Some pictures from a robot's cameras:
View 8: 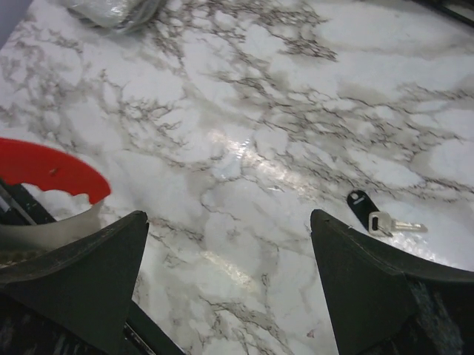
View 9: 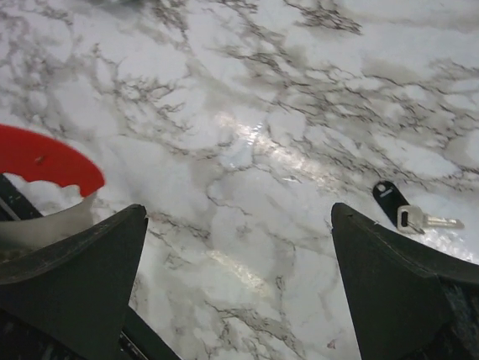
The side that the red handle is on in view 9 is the left.
